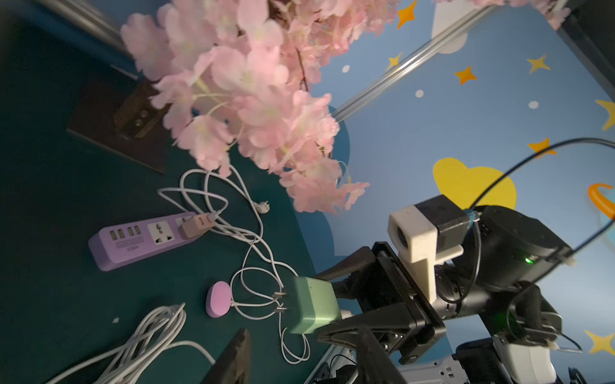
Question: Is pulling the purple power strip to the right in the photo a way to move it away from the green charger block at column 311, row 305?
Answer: no

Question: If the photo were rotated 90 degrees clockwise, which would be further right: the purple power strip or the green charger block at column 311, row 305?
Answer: the purple power strip

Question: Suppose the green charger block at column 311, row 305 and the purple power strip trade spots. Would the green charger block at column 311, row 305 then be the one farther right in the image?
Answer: no

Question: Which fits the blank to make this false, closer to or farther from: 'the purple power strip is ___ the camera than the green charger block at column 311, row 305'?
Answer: closer to

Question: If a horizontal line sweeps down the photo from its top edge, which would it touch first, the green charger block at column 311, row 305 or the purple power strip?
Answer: the purple power strip

